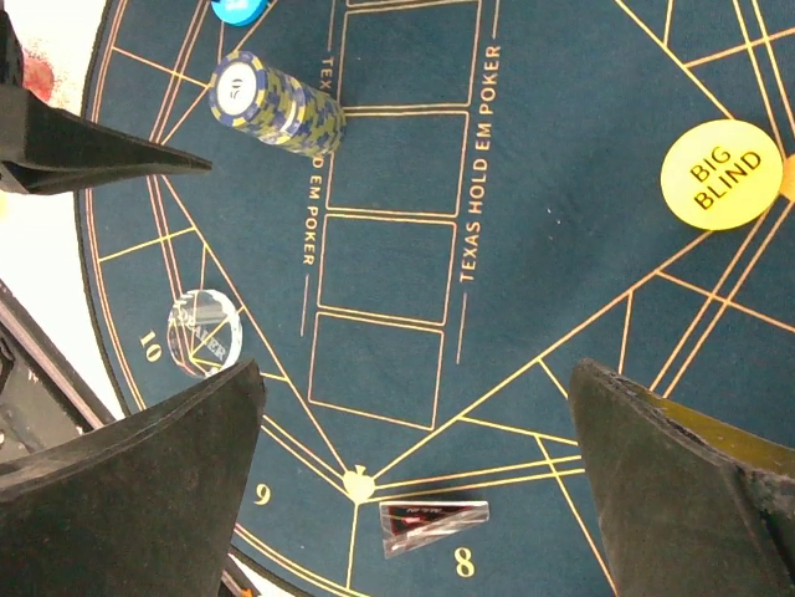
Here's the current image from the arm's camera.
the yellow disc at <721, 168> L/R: Right
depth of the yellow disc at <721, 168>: 25.0cm
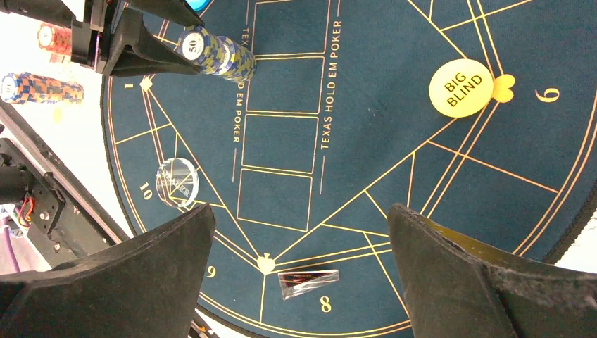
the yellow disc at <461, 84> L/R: Right
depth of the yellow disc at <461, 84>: 26.4cm
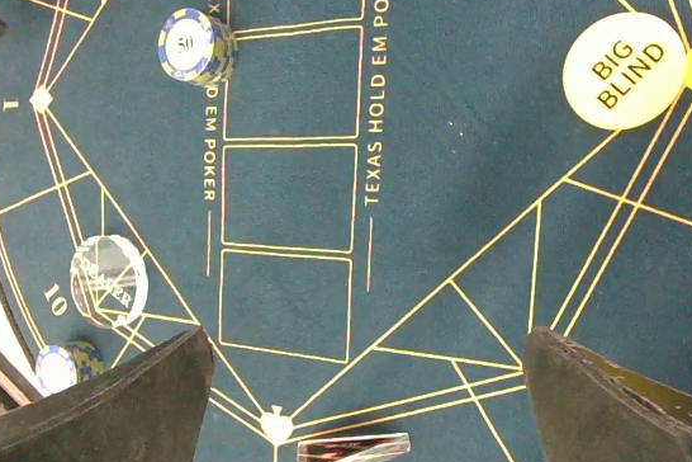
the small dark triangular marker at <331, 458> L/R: Left
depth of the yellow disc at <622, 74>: 24.3cm
